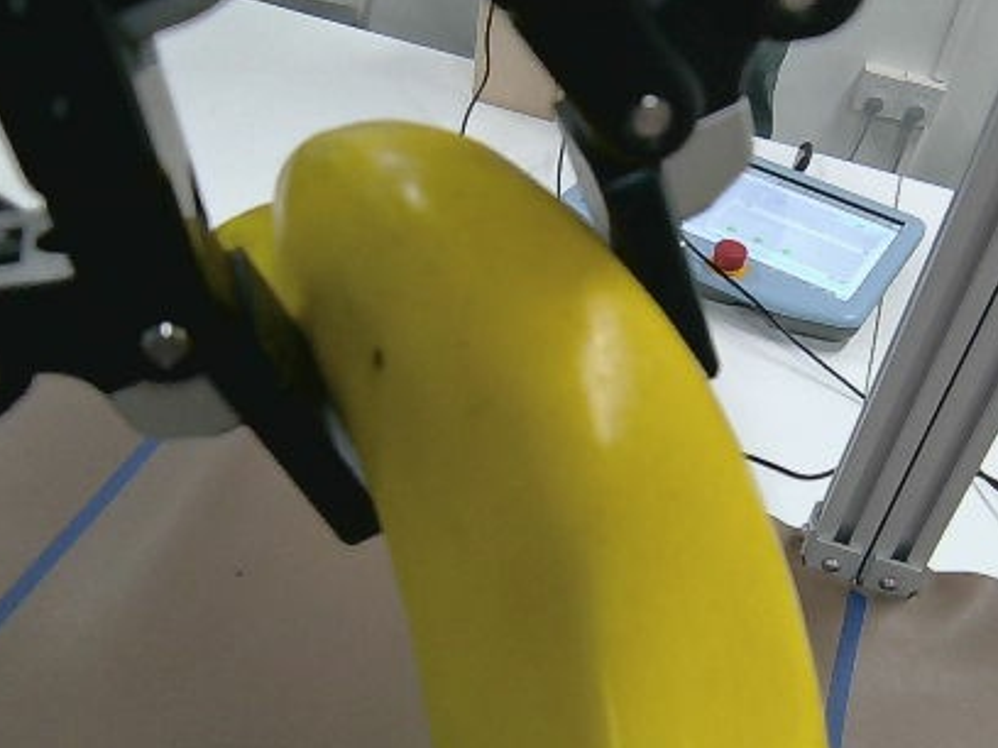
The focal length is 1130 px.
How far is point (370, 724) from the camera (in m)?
0.522
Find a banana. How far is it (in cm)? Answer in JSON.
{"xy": [622, 700], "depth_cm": 11.0}
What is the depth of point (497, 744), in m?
0.117
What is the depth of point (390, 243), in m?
0.133
